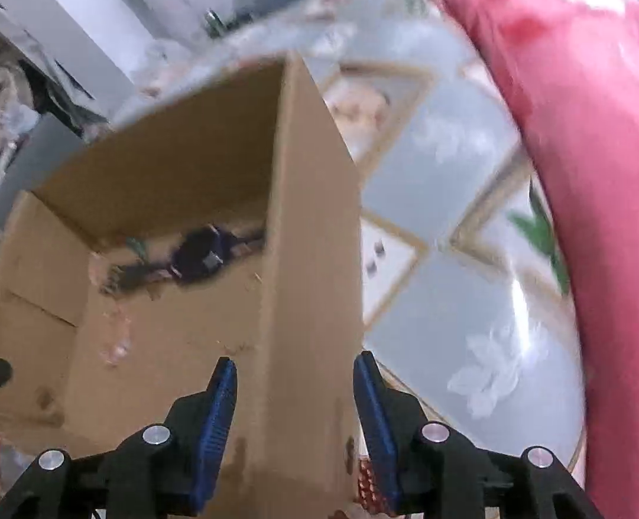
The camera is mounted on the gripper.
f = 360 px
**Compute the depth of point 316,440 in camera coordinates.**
0.120 meters.

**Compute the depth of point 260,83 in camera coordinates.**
0.187 meters.

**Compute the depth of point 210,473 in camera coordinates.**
0.071 meters.

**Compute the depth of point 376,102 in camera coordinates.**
0.282 meters.

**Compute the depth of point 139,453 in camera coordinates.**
0.063 meters.

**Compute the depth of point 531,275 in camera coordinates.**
0.175 meters.

